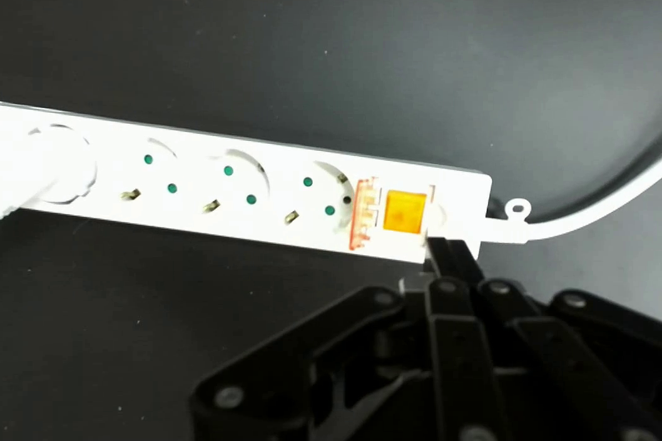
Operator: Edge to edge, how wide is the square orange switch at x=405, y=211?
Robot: about 1.9 centimeters
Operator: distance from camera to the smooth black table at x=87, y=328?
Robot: about 28.2 centimeters
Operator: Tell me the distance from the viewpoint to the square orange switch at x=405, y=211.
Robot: about 23.0 centimeters
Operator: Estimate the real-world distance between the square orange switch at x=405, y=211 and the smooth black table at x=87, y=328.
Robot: about 20.9 centimeters
